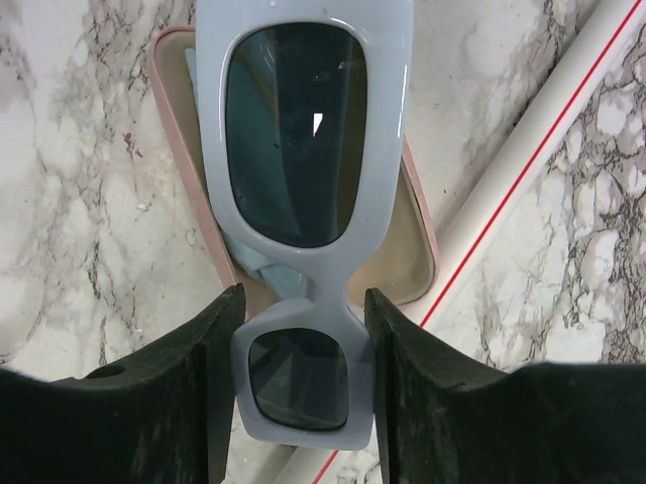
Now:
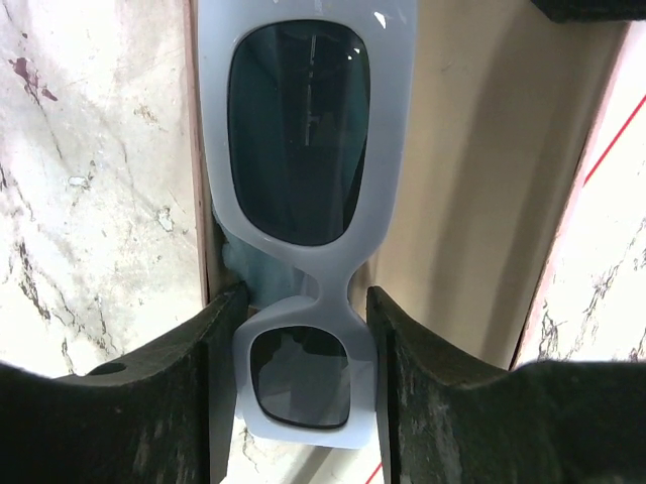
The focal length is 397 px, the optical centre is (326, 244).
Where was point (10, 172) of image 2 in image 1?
[104, 196]
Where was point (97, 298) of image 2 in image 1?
[134, 288]
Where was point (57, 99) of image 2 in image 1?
[142, 156]
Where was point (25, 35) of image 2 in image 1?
[135, 122]
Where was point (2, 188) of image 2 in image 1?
[96, 205]
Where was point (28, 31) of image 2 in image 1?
[137, 120]
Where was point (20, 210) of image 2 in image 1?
[103, 220]
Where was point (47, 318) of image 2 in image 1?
[98, 298]
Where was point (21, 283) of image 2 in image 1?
[89, 270]
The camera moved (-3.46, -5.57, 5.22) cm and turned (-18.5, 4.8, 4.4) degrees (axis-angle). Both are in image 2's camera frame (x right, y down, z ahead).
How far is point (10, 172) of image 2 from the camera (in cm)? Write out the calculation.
Match in image 1: (104, 196)
Lens distortion: small
With the camera's turn undone = (104, 196) rotated by (18.5, -4.8, -4.4) degrees = (25, 71)
Disparity in y = 71 - 172 = -101 px
Pixels from centre = 71 - 244 = -173 px
Depth = (focal length * move down - pixels from centre * move ahead) / disparity = (397 * (-5.57) - (-173) * 5.22) / (-101) = (-2211.29 - (-903.06)) / (-101) = -1308.23 / (-101) = 13.0 cm
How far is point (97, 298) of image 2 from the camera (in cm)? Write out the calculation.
Match in image 1: (134, 288)
Lens distortion: small
With the camera's turn undone = (134, 288) rotated by (18.5, -4.8, -4.4) degrees = (88, 174)
Disparity in y = 174 - 298 = -124 px
Pixels from centre = 174 - 244 = -70 px
Depth = (focal length * move down - pixels from centre * move ahead) / disparity = (397 * (-5.57) - (-70) * 5.22) / (-124) = (-2211.29 - (-365.4)) / (-124) = -1845.89 / (-124) = 14.9 cm
